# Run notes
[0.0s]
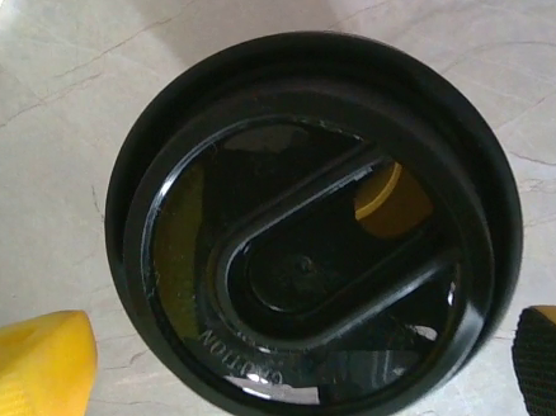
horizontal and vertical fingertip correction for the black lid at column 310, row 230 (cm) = right 0.1, up 1.7
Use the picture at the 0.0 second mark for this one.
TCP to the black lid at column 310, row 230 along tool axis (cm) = 0.9
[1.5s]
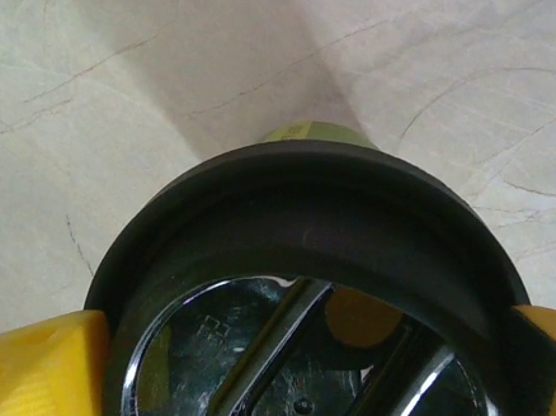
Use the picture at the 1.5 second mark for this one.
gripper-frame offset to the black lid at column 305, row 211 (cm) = left 0.0, up 3.0, back 0.3
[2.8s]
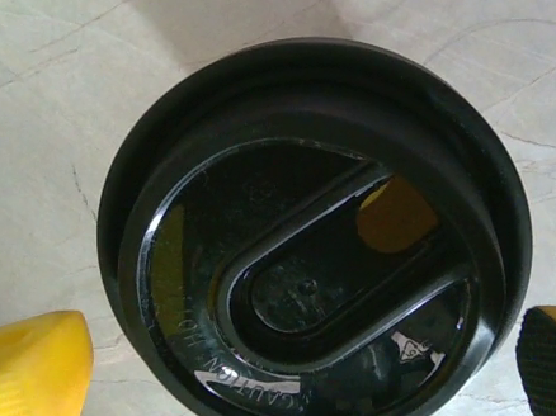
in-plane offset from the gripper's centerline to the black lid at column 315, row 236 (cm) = right 0.2, up 2.0
